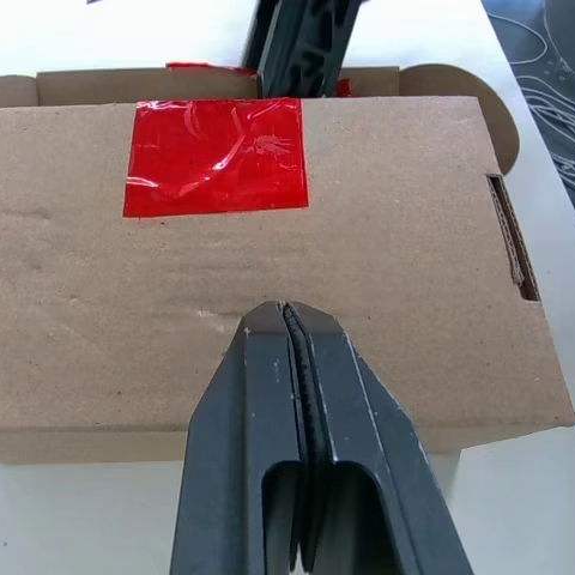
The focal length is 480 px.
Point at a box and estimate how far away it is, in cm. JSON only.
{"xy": [61, 328], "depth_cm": 10.0}
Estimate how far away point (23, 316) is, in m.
0.106
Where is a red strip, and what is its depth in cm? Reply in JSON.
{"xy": [205, 156], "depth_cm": 11.5}
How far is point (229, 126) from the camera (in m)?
0.119
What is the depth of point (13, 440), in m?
0.098
